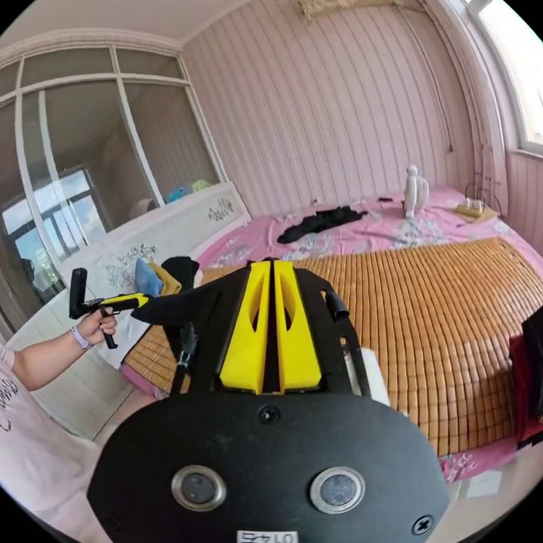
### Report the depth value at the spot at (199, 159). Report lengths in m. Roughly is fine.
about 2.01m

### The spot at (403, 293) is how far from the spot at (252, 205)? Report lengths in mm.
about 2014mm

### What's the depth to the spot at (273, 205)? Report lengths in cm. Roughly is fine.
about 219cm

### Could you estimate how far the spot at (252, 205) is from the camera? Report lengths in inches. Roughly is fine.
about 90in

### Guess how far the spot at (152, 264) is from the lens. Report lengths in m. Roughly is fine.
about 1.06m

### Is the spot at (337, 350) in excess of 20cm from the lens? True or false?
false

